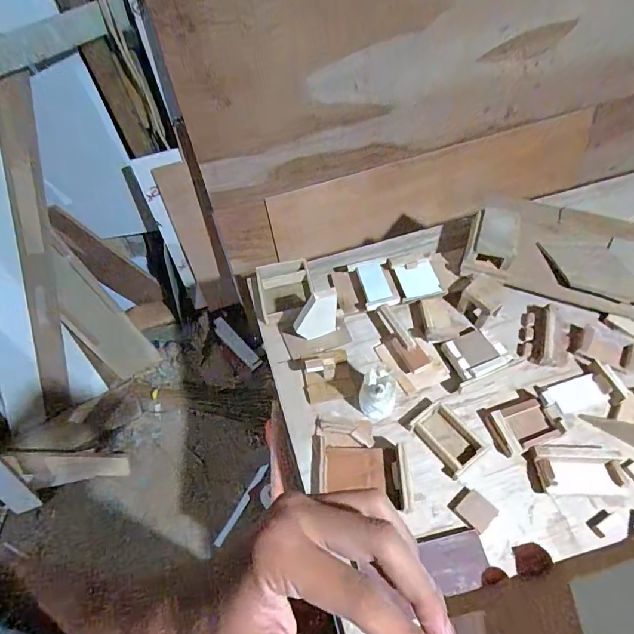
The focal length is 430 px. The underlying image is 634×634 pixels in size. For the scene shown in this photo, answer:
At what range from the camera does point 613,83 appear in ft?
4.94

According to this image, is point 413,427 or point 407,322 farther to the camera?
point 407,322

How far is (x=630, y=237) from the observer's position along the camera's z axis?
96.6 cm

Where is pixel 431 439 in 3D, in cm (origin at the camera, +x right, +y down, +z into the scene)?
(20.1, 21.5, 76.3)

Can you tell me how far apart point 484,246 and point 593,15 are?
111.6 centimetres

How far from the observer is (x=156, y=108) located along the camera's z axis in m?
1.32

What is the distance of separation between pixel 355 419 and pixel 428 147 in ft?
3.55

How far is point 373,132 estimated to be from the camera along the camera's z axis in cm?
134.5

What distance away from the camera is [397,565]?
0.20 meters

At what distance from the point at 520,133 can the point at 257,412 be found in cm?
142.2

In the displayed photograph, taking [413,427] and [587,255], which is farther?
[587,255]

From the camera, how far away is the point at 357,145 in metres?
1.36

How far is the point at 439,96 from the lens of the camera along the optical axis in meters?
1.39

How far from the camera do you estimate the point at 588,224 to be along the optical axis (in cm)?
98.5

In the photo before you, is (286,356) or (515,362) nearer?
(515,362)

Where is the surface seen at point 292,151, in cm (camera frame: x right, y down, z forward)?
(-7.3, -50.0, 131.2)

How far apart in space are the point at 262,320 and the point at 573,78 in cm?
137.1

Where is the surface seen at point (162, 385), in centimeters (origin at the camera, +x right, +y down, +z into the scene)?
(-61.6, 27.4, 172.9)

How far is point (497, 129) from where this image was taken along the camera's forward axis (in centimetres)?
154.7

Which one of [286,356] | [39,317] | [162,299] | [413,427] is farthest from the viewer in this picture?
[162,299]

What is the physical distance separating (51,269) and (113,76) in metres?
0.66

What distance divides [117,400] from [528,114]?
1838 millimetres

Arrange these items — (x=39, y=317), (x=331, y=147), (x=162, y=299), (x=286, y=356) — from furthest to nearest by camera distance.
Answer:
(x=162, y=299)
(x=39, y=317)
(x=331, y=147)
(x=286, y=356)
